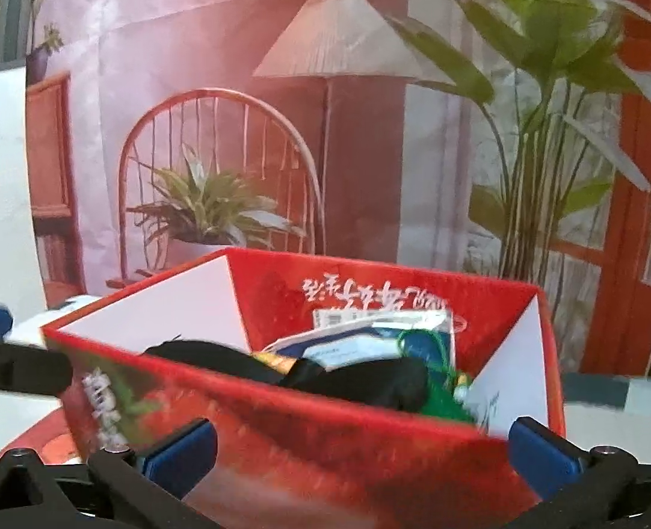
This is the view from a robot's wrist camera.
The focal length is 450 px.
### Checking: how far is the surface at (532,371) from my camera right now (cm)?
23.5

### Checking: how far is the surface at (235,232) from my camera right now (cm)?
72.0

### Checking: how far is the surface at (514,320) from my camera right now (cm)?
35.4

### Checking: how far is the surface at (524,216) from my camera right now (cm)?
54.9

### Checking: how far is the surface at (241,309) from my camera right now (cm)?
46.0

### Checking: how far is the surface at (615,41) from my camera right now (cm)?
43.7

